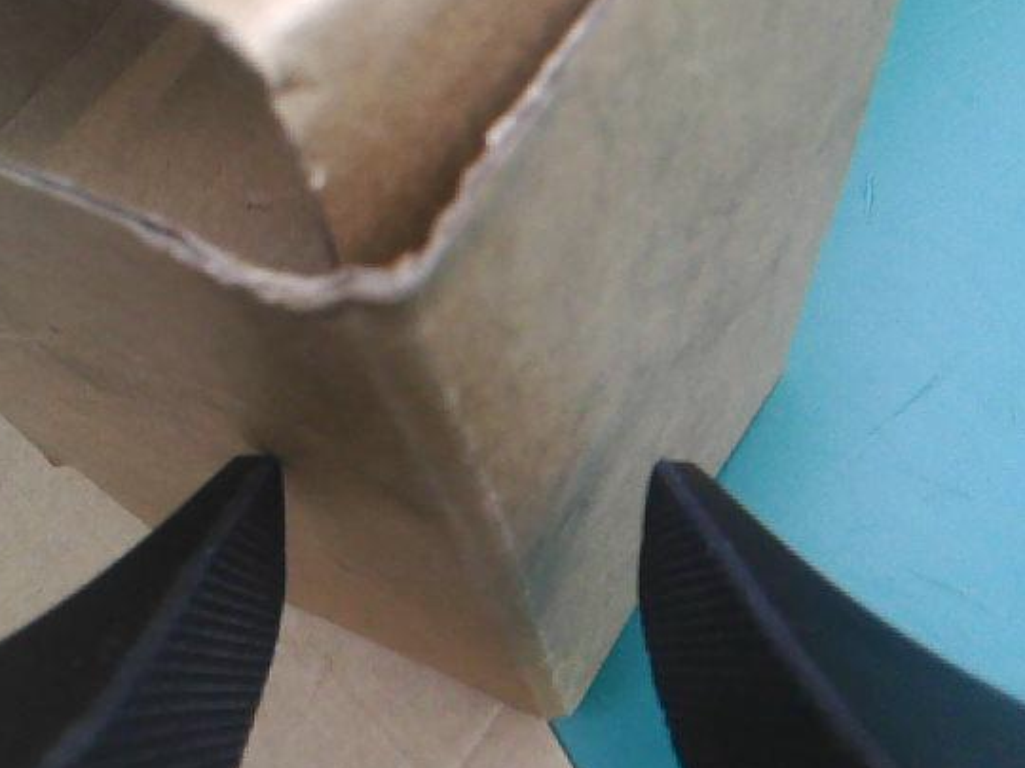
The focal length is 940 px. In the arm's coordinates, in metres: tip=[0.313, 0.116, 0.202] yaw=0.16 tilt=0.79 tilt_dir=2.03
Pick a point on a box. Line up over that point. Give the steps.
Box: pixel (646, 247)
Where the gripper would land: (463, 524)
Error right in the image: about 0.026 m
Error up in the image: about 0.029 m
Image right, in the arm's axes = (cos(yaw), sin(yaw)) = (cos(0.16), sin(0.16)) = (0.987, 0.159)
Image up, in the arm's axes = (-sin(yaw), cos(yaw)) = (-0.159, 0.987)
Move = error right * image right + error up * image up = 0.026 * (0.987, 0.159) + 0.029 * (-0.159, 0.987) = (0.021, 0.033) m
New position = tip + move = (0.313, 0.116) + (0.021, 0.033) = (0.334, 0.149) m
Length of the move = sqrt(0.021^2 + 0.033^2) = 0.039 m
Lined up before moving (within 0.02 m)? 0.039 >= 0.02, so no
